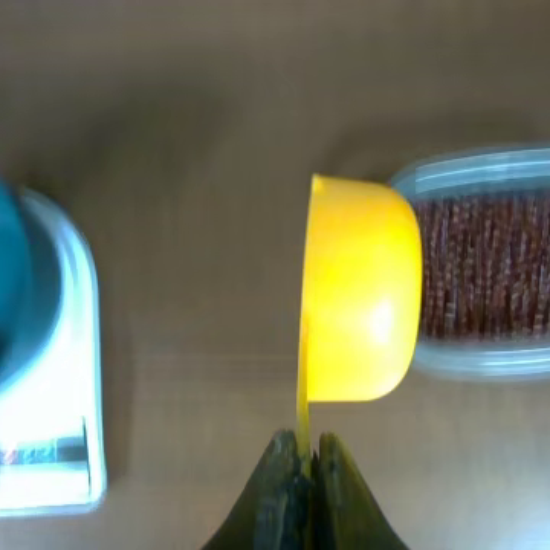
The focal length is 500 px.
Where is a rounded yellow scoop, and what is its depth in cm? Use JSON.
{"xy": [364, 252], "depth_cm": 10.5}
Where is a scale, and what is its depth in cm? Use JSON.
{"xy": [0, 459], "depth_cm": 34.1}
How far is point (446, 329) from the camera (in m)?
0.30
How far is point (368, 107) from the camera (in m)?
0.37
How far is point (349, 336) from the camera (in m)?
0.10
